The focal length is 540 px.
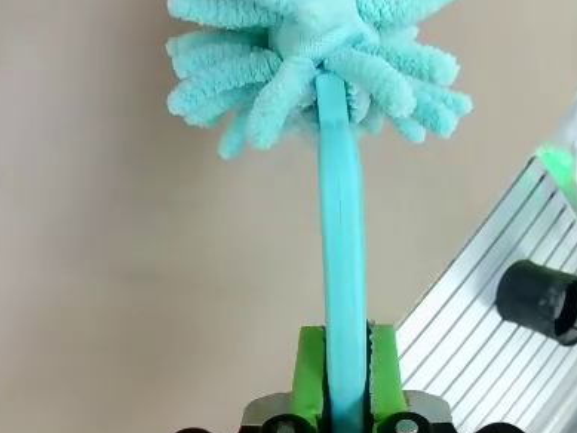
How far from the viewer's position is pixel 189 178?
33.5 cm

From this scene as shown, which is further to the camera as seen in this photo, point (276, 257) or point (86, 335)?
point (276, 257)

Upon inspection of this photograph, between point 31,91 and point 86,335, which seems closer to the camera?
point 31,91

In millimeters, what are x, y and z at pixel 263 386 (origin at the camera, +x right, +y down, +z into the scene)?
(-18, 121, 371)

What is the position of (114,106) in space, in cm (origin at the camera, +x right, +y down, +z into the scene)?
(-10.6, -6.8, 31.2)

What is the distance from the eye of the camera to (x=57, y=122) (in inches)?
11.88

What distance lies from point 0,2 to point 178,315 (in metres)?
0.231

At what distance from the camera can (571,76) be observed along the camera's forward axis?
1.433ft

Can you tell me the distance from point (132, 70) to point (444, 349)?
1.555 feet

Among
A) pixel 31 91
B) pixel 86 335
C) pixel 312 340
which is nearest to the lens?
pixel 312 340

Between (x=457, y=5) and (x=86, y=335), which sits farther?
(x=457, y=5)

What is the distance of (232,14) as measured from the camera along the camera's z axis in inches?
5.18

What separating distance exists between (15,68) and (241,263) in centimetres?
19.1

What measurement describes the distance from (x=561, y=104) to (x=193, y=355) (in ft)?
1.230

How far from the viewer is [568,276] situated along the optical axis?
554mm

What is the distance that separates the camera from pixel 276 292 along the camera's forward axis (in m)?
0.365

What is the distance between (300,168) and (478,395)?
1.473 ft

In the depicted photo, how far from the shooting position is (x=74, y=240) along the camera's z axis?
1.031 ft

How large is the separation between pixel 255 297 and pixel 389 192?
122mm

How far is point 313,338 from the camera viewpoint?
0.133m

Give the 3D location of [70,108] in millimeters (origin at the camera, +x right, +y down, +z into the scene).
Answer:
(-132, -65, 303)

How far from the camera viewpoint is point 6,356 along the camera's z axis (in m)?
0.306

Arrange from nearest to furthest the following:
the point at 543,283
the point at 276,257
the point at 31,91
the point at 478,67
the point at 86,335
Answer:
1. the point at 31,91
2. the point at 86,335
3. the point at 276,257
4. the point at 478,67
5. the point at 543,283
